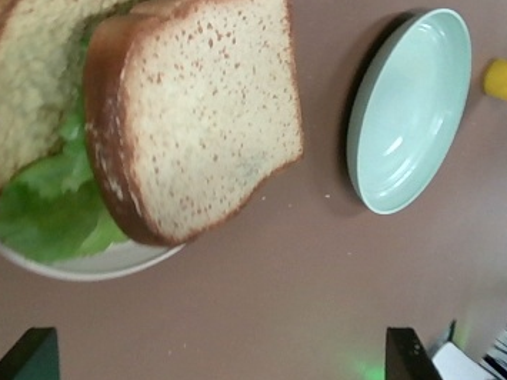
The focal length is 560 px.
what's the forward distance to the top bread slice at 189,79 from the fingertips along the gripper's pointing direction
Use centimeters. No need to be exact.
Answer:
Around 9 centimeters to go.
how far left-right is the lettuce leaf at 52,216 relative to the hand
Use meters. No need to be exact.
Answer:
Should be 0.08 meters to the left.
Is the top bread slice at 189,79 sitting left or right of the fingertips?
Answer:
I'm going with left.
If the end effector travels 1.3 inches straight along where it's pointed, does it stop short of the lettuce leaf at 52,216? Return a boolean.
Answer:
true
